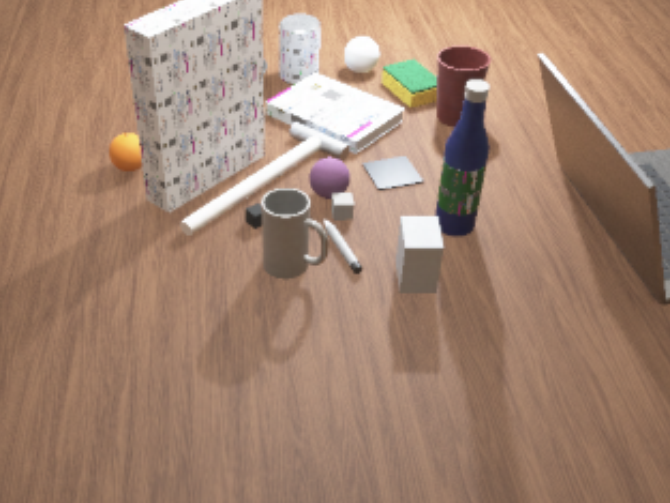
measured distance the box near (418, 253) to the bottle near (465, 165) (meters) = 0.15
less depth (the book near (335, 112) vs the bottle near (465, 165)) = bottle
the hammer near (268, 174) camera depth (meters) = 1.36
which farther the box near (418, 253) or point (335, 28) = point (335, 28)
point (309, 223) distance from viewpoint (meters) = 1.15
